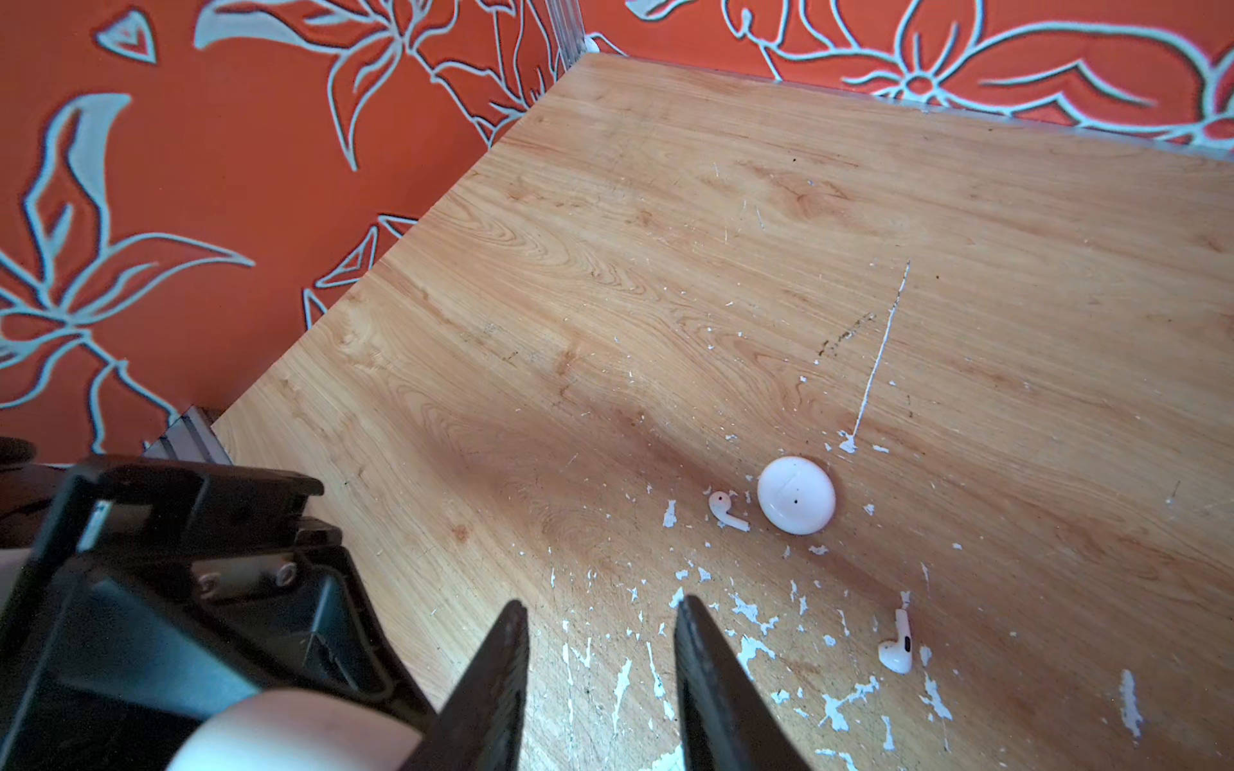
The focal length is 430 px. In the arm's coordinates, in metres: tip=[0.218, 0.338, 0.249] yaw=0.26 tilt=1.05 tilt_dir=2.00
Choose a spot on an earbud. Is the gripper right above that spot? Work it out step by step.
Earbud: pixel (897, 649)
Spot straight below the gripper: (698, 645)
Gap right in the image ≈ 0.115 m
Gap up in the image ≈ -0.004 m
Image right, in the arm's axes = (cos(yaw), sin(yaw)) = (cos(0.26), sin(0.26)) = (0.966, 0.257)
Image up, in the arm's axes = (-sin(yaw), cos(yaw)) = (-0.257, 0.966)
Move = gap right × image right + gap up × image up = 0.115 × (0.966, 0.257) + (-0.004) × (-0.257, 0.966) = (0.112, 0.026) m
New position = tip + move = (0.218, 0.338) + (0.112, 0.026) = (0.330, 0.364) m
Length of the move = √(0.112² + 0.026²) = 0.115 m
Lined up (within 0.02 m)? 0.115 ≥ 0.02, so no
